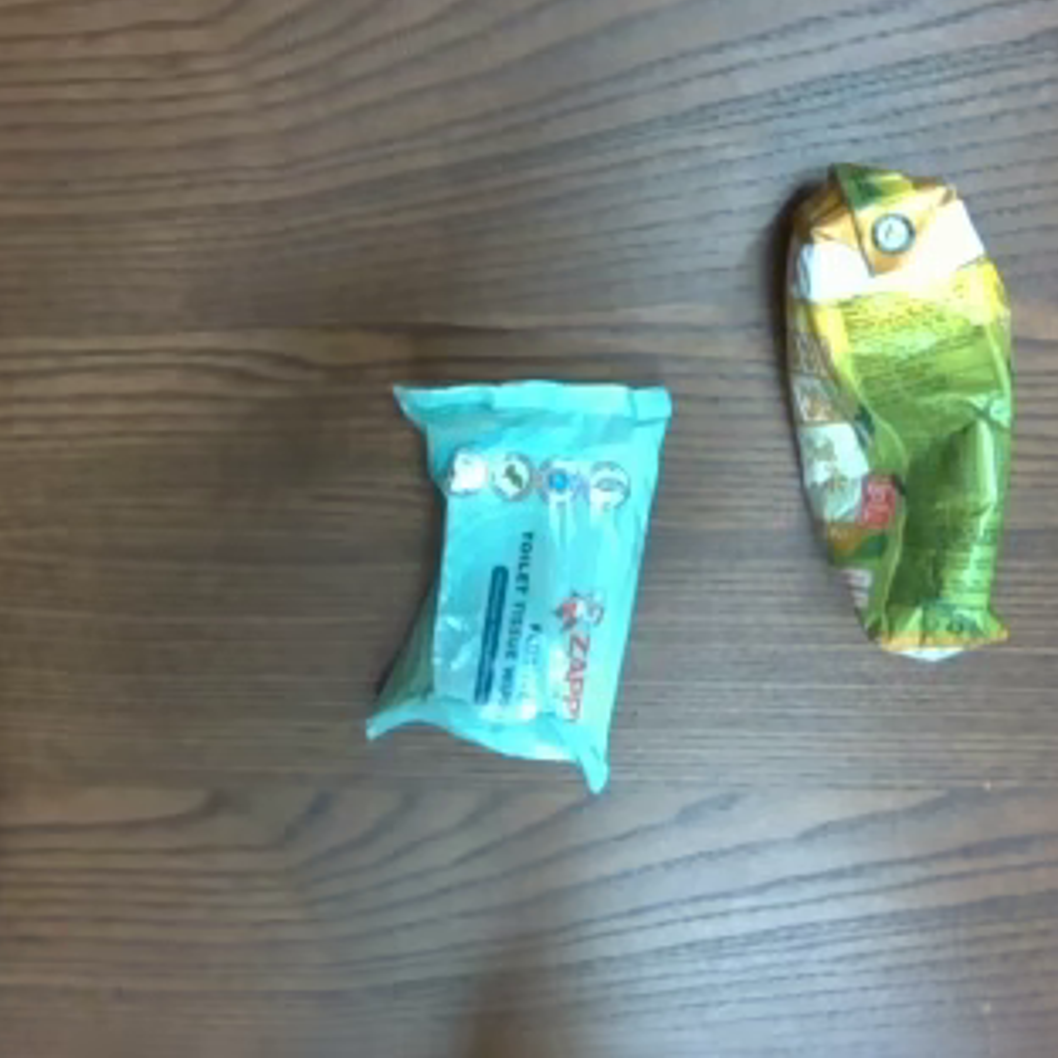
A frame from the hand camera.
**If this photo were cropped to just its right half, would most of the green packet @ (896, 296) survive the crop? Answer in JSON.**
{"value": "yes"}

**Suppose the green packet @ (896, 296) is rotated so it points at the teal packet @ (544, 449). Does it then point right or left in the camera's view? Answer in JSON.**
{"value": "left"}

